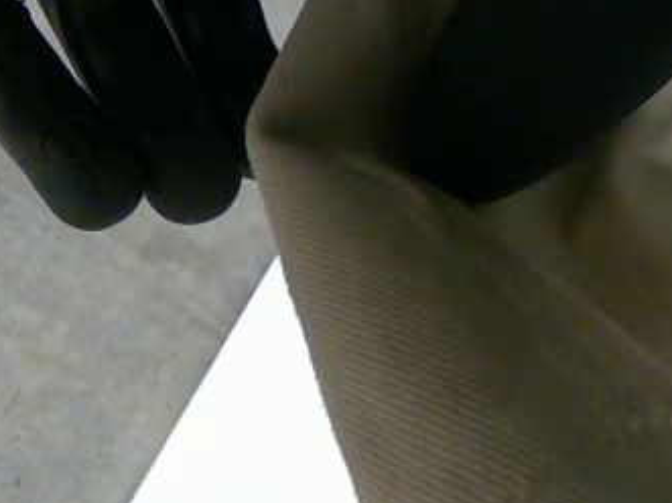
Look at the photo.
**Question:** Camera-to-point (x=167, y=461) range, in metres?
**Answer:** About 0.711 meters

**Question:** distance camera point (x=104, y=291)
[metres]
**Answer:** About 0.702 meters

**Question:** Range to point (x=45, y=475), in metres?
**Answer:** About 0.672 meters

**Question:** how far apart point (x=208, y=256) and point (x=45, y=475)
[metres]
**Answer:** About 0.246 meters

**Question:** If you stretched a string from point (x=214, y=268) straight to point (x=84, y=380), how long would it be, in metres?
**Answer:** About 0.164 meters

